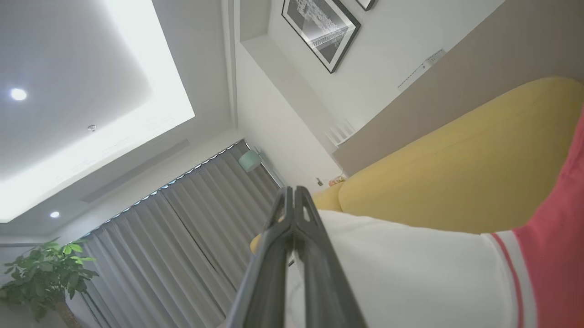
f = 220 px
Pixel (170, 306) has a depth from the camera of 2.93 meters.
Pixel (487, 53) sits 0.67 meters from the camera.
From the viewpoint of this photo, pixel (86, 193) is 2.82 meters away.
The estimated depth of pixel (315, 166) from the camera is 2.16 meters.
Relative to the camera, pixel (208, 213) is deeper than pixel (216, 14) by 1.41 meters.
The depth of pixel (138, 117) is 2.39 meters.
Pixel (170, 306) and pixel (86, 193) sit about 1.87 meters from each other.
